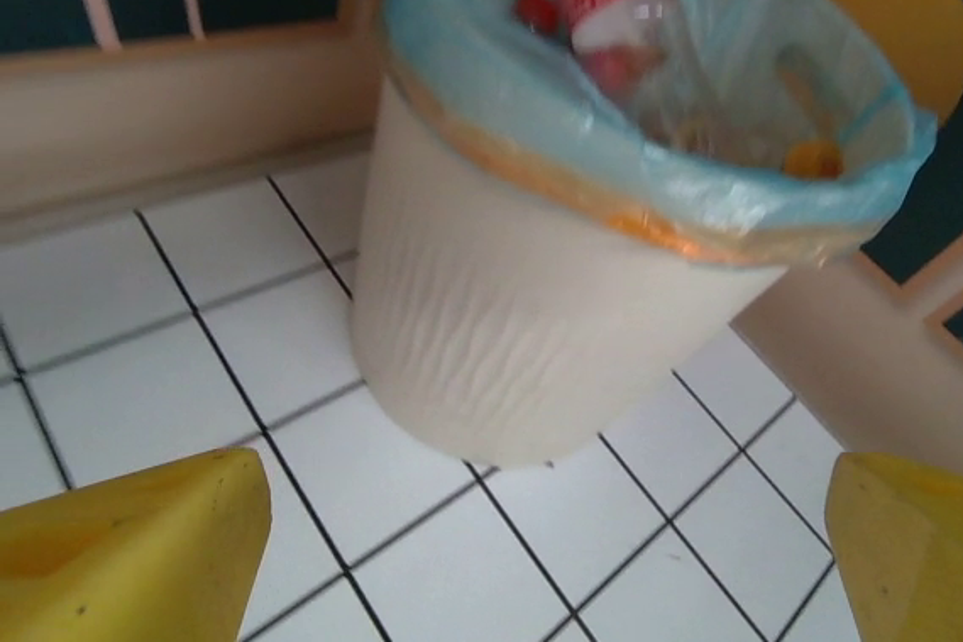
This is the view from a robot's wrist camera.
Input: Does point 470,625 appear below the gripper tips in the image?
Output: yes
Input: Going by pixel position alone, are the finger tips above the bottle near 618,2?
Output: no
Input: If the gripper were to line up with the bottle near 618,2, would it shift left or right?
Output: right
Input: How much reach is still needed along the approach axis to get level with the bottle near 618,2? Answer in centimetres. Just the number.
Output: 28.2
